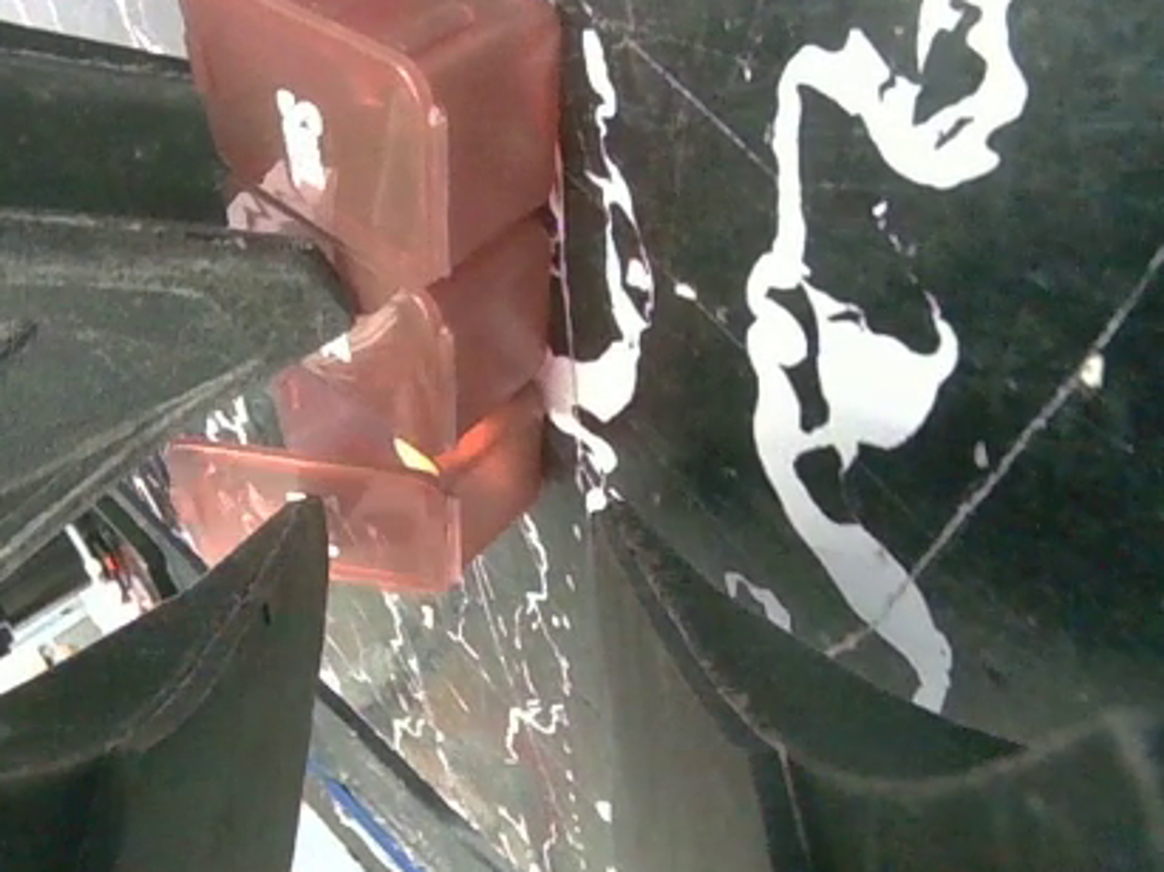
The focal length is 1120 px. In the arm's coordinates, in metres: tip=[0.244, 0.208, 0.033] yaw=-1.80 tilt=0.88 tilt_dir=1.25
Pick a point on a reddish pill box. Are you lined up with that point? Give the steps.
Reddish pill box: at (372, 75)
Where the gripper would land if lowered straight down: (466, 516)
Offset right in the image ~ -0.009 m
Offset up in the image ~ 0.065 m
Image right, in the arm's axes = (cos(yaw), sin(yaw)) = (cos(-1.80), sin(-1.80)) = (-0.227, -0.974)
Image up, in the arm's axes = (-sin(yaw), cos(yaw)) = (0.974, -0.227)
Move = offset right * image right + offset up * image up = -0.009 * (-0.227, -0.974) + 0.065 * (0.974, -0.227) = (0.065, -0.006) m
Goal = tip + move = (0.244, 0.208) + (0.065, -0.006) = (0.309, 0.202) m
Length of the move = sqrt(0.065**2 + (-0.006)**2) = 0.065 m
Lined up (within 0.02 m)? 0.065 >= 0.02, so no
